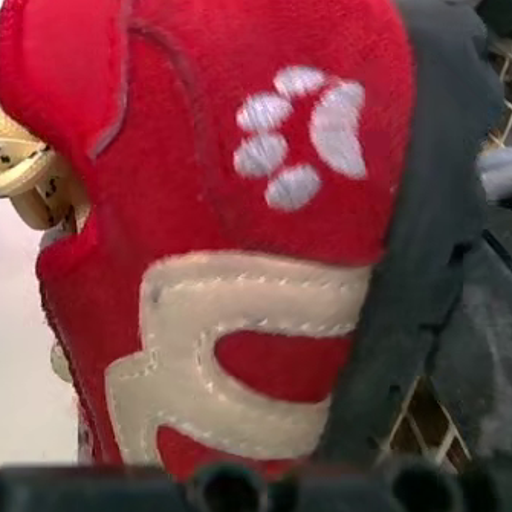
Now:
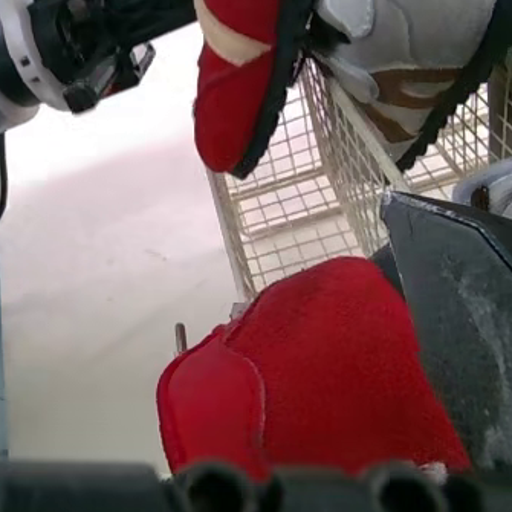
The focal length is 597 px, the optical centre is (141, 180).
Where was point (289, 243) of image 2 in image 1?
hidden
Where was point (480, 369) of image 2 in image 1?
on the gripper
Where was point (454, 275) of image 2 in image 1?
on the gripper
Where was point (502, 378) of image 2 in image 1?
on the gripper
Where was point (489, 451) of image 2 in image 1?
on the gripper
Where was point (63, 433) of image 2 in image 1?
out of view
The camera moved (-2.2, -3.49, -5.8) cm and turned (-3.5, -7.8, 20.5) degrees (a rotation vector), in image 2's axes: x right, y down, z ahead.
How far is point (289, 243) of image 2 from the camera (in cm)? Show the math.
Match in image 1: hidden, so can't triangulate
Depth by eye ≈ 38.0 cm
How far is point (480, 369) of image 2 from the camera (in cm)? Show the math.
Match in image 1: it moves with the camera, so can't triangulate
Depth by eye ≈ 7.3 cm
